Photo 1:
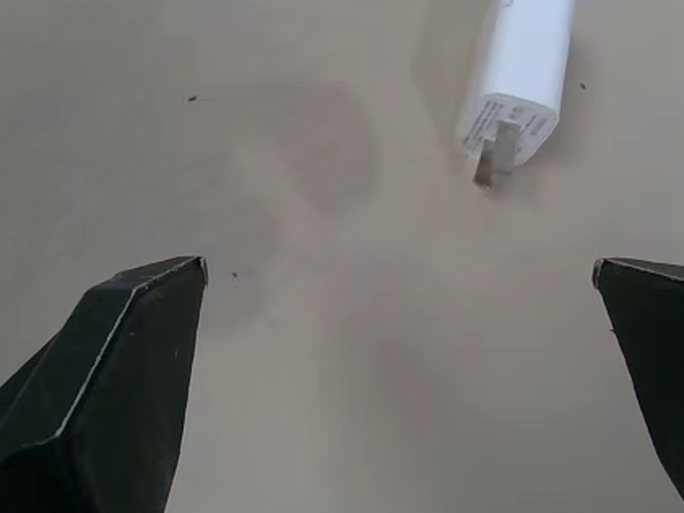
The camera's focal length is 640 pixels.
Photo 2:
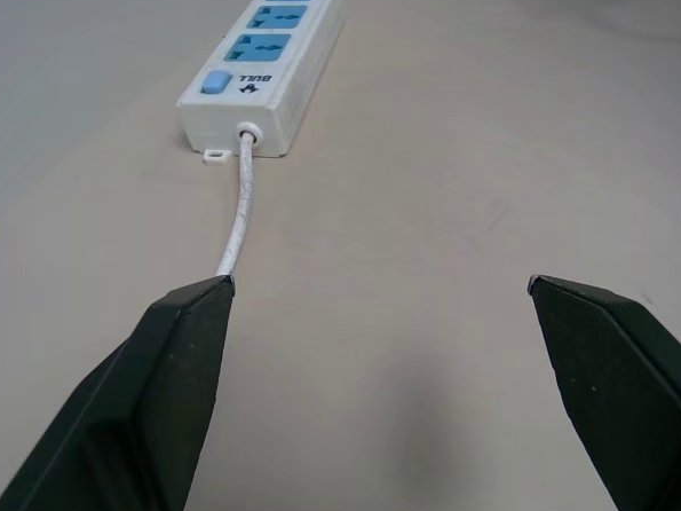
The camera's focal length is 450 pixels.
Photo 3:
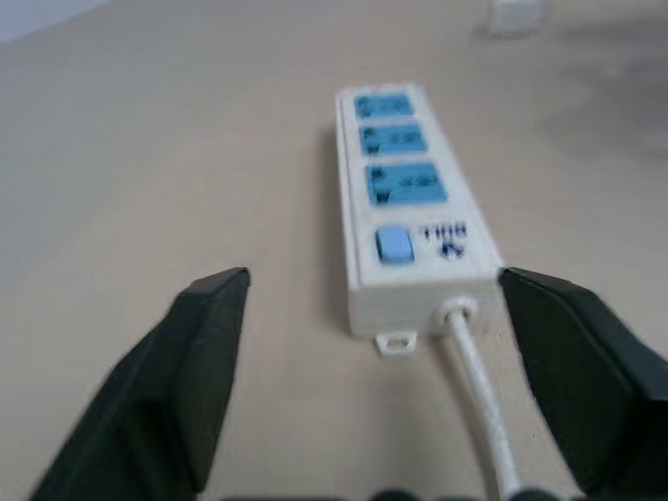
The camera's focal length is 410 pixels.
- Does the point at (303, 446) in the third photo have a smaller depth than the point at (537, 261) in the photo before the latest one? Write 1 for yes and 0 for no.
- 1
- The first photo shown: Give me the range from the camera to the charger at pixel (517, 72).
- 174 mm.
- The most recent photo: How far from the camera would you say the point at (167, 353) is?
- 65 mm.
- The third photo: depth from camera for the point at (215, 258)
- 207 mm.
